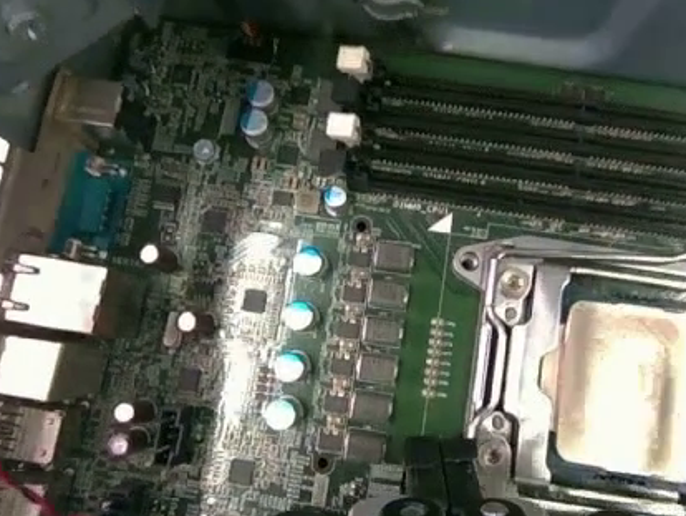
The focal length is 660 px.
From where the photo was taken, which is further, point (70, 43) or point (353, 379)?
point (353, 379)

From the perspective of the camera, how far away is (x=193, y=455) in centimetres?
18.6

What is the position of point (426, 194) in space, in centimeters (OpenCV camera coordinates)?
(2.5, -1.8, 19.0)

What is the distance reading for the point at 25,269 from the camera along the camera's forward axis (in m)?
0.167

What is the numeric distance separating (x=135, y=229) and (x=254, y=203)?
35 millimetres

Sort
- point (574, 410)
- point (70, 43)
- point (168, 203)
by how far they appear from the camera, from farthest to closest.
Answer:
point (168, 203) > point (574, 410) > point (70, 43)

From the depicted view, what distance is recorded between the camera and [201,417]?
18.7cm

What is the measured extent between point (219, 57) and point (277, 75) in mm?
19

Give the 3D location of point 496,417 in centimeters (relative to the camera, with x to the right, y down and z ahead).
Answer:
(4.1, 4.3, 17.7)

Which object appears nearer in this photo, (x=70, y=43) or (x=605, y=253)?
(x=70, y=43)

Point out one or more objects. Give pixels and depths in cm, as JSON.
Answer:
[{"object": "cpu", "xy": [633, 380], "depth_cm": 17.1}, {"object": "cover", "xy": [506, 304], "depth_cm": 18.1}]

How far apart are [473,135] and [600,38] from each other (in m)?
0.045

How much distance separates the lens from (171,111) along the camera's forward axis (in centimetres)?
20.2

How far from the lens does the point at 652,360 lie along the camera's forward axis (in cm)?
17.1

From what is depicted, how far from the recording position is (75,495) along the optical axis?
7.20 inches

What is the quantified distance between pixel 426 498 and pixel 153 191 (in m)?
0.121

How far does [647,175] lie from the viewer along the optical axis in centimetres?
18.4

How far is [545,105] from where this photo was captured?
0.189m
